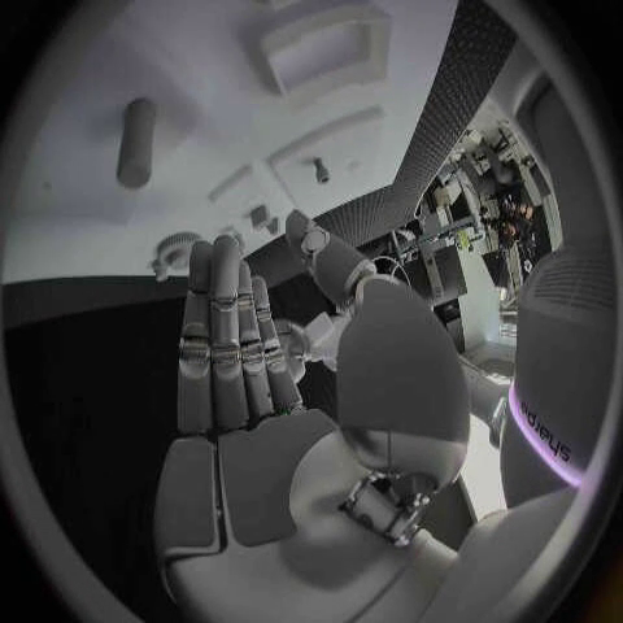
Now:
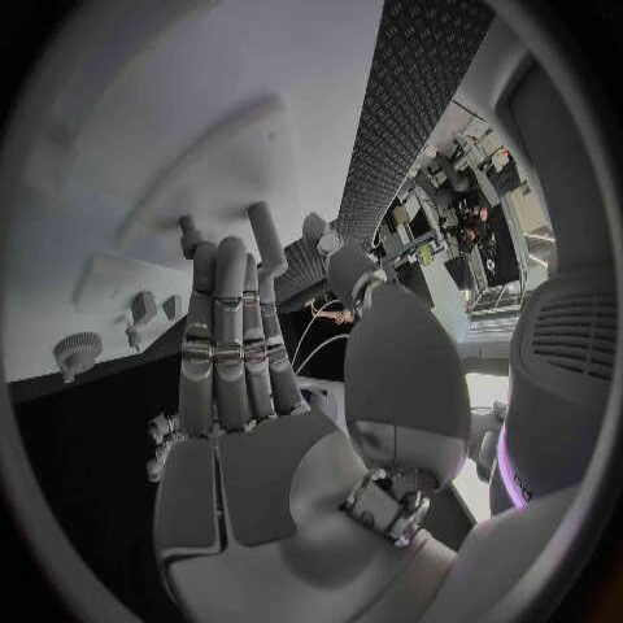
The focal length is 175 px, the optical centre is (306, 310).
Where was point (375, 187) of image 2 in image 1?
[422, 164]
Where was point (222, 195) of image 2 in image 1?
[341, 152]
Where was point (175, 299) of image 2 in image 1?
[277, 219]
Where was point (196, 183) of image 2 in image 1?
[333, 142]
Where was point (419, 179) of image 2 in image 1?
[463, 163]
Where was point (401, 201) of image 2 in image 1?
[443, 183]
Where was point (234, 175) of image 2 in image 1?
[351, 143]
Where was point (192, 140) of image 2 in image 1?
[343, 121]
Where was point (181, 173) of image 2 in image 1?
[330, 134]
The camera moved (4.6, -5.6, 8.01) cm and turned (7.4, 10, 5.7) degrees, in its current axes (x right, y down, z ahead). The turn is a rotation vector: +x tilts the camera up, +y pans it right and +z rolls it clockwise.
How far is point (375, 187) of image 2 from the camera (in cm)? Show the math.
In image 1: (422, 164)
Lens distortion: too large to triangulate
Depth ≈ 19.6 cm
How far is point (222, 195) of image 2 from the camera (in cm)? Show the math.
In image 1: (341, 152)
Lens distortion: too large to triangulate
Depth ≈ 8.9 cm
